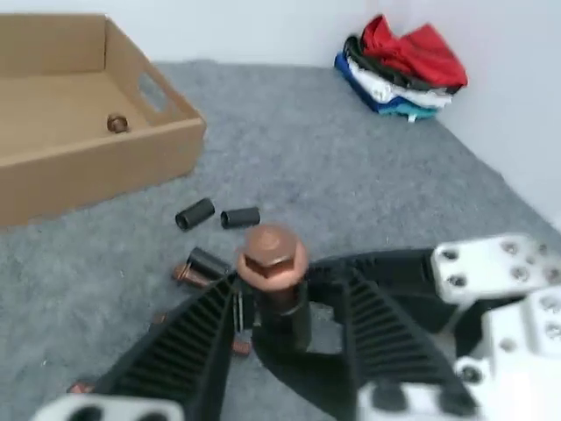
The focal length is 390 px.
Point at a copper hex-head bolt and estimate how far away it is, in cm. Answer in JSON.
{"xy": [273, 256], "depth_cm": 10.8}
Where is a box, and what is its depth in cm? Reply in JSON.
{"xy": [73, 70], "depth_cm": 43.7}
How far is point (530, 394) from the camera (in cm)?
10.0
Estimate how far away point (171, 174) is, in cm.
38.0
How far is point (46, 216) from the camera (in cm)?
31.5
